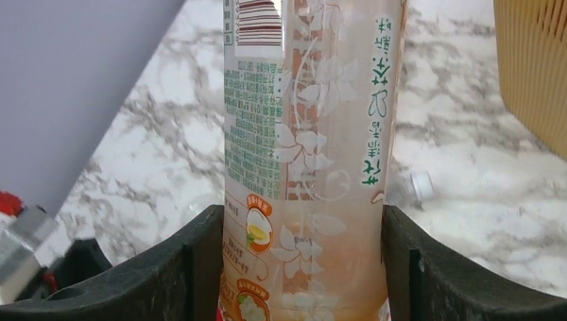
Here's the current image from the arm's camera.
Question: Out of point [97, 76] and point [317, 234], which one is the farther away?
1) point [317, 234]
2) point [97, 76]
Answer: 2

Question: Q: distance between point [240, 213] and point [97, 76]?
1) 14.2 inches
2) 27.9 inches
3) 54.8 inches
Answer: 2

Question: Is point [240, 213] more than 3.7 inches from where the picture was taken?
1) Yes
2) No
Answer: 1

Question: Estimate how far from the lens point [481, 109] is.
1) 18.7 inches
2) 33.3 inches
3) 105.7 inches
4) 59.4 inches
Answer: 1

Question: Which has the larger depth value, point [258, 206] or point [491, 8]?
1) point [258, 206]
2) point [491, 8]
Answer: 2

Question: What's the depth of point [440, 214] in this frame?
1) 17.9 inches
2) 10.4 inches
3) 52.7 inches
4) 30.7 inches
Answer: 1

